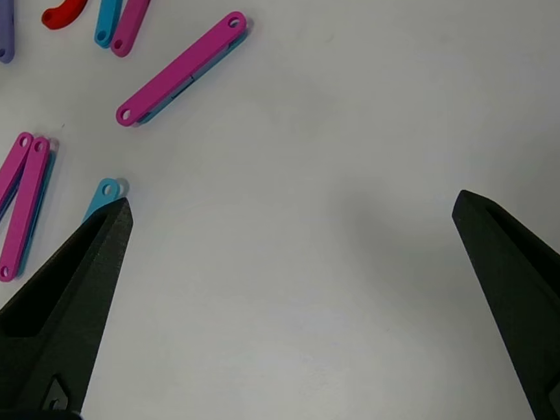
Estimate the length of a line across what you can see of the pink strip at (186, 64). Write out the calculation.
True span: about 13.0 cm
Opposite edges: (118, 122), (244, 17)
Span in the image = sqrt((244 - 118)^2 + (122 - 17)^2) = 164 px
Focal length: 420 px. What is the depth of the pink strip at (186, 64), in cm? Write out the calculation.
Distance = focal length * true span / span in the image = 420 * 13.0 / 164 = 33.3 cm
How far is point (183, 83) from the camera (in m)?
0.333
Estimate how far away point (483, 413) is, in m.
0.234
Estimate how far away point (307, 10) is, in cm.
31.8
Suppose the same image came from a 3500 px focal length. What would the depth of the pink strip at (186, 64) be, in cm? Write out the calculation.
Distance = focal length * true span / span in the image = 3500 * 13.0 / 164 = 277.4 cm
